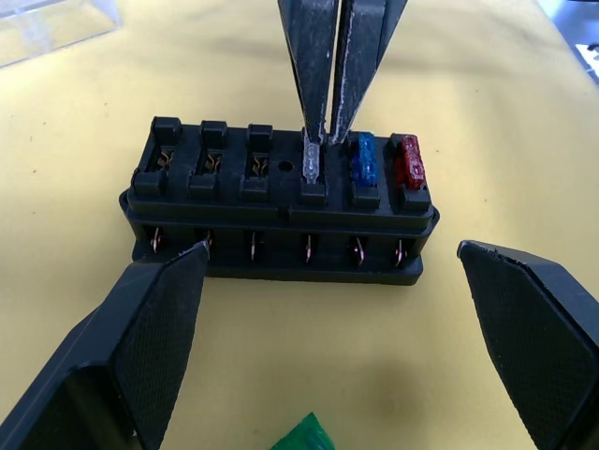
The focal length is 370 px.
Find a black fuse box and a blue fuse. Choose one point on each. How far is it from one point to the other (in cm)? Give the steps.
Black fuse box: pixel (219, 182), depth ~ 11.3 cm
Blue fuse: pixel (365, 169), depth ~ 11.2 cm
Gap in the image plane ~ 4.5 cm
Depth gap = 11.3 - 11.2 = 0.1 cm
Distance = sqrt(gap in the image plane**2 + depth gap**2) = sqrt(4.5**2 + 0.1**2) = 4.5 cm
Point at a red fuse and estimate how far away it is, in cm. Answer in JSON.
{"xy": [410, 173], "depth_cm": 11.2}
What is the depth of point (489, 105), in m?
0.188
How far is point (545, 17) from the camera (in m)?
0.249
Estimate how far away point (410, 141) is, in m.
0.120
